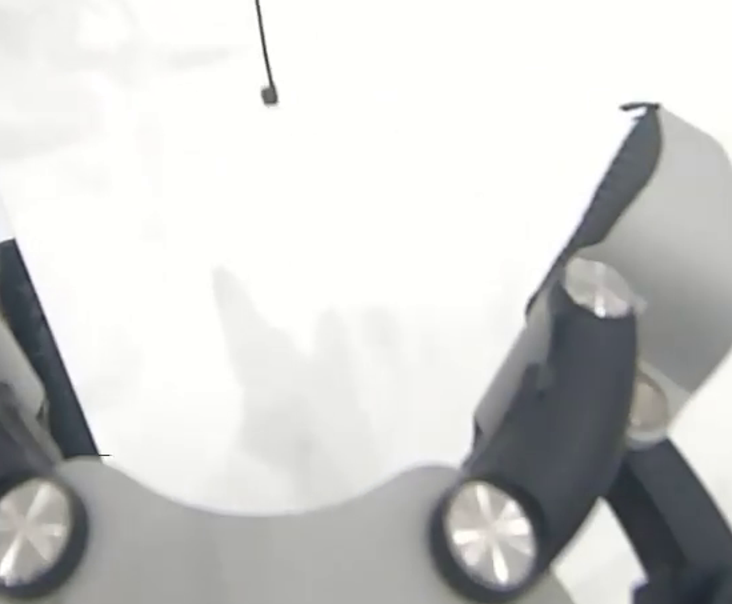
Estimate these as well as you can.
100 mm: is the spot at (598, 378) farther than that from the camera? No
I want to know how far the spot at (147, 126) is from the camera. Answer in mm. About 287 mm.
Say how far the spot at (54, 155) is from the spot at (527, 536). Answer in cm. It comes to 29.1 cm.
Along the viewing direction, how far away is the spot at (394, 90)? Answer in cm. I'd say 29.7 cm.
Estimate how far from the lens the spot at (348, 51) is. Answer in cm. Estimated at 29.7 cm.
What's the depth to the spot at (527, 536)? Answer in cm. The spot at (527, 536) sits about 6.7 cm away.
